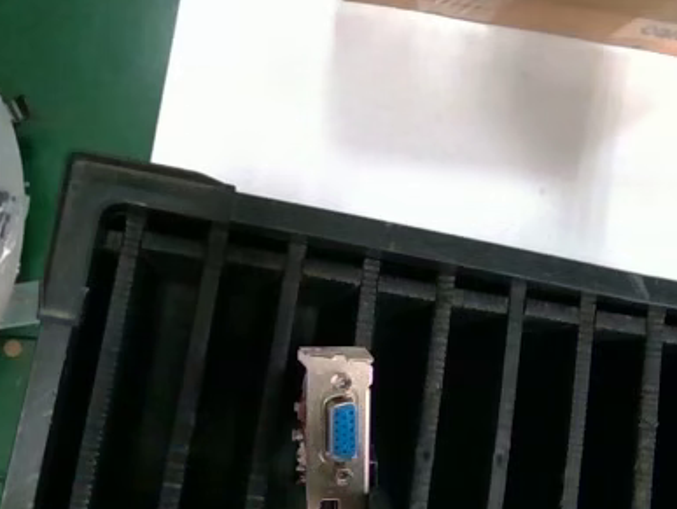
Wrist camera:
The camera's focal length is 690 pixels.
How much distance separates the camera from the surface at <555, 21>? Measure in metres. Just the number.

0.506

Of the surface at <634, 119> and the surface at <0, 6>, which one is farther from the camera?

surface at <0, 6>

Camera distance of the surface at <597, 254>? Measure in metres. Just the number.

0.509

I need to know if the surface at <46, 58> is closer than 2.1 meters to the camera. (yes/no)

Yes.

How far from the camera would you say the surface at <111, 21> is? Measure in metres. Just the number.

1.162

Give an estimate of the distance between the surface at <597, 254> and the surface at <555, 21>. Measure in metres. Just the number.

0.172

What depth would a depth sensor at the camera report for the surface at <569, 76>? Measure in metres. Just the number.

0.528

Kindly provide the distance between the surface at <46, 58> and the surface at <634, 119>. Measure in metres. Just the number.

0.962

